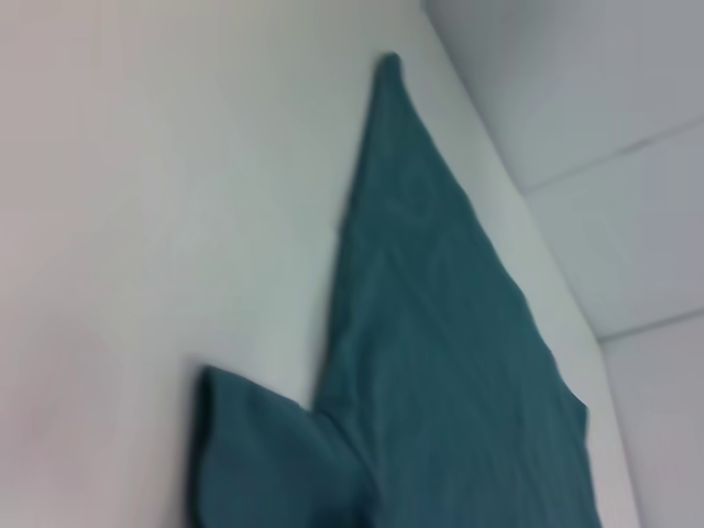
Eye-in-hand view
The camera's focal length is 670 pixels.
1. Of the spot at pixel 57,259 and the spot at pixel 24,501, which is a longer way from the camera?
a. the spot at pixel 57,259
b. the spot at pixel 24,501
a. the spot at pixel 57,259
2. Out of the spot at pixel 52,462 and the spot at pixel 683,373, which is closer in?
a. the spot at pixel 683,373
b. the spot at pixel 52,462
b. the spot at pixel 52,462
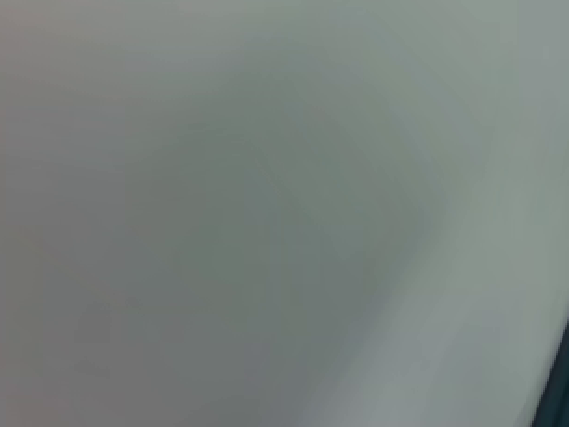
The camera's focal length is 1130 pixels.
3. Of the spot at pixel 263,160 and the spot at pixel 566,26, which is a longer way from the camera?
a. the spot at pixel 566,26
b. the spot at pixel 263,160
a. the spot at pixel 566,26
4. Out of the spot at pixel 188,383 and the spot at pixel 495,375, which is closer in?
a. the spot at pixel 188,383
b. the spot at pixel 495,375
a. the spot at pixel 188,383
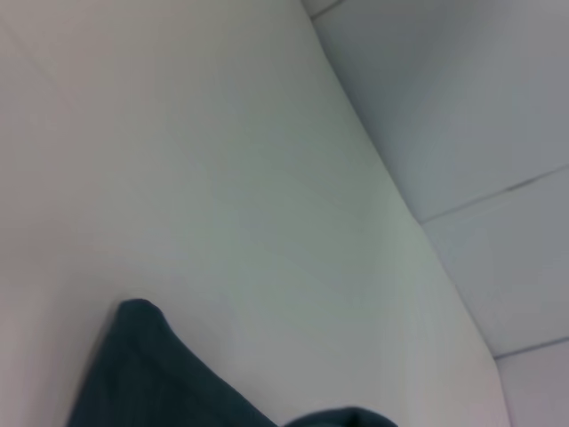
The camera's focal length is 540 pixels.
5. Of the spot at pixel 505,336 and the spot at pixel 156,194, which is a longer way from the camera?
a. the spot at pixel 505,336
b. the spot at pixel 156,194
a. the spot at pixel 505,336
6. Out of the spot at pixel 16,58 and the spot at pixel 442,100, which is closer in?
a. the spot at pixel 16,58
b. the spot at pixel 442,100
a. the spot at pixel 16,58
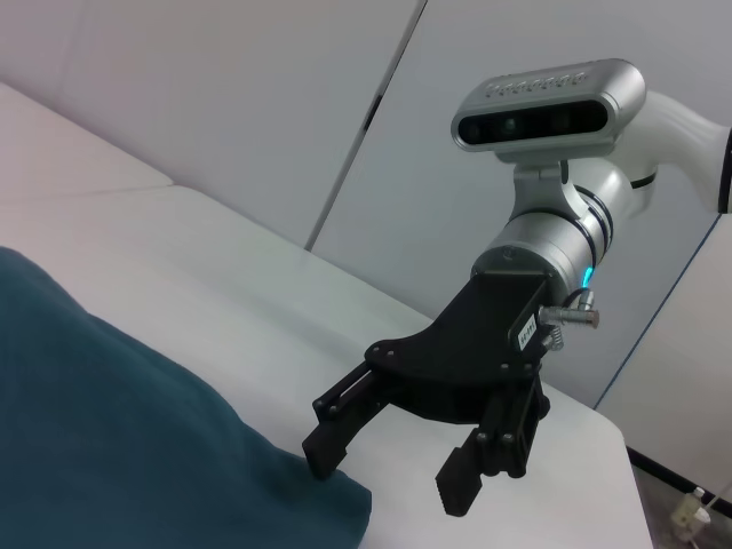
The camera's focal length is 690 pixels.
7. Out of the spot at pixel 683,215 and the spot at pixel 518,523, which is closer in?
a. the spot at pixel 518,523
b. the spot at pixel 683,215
a. the spot at pixel 518,523
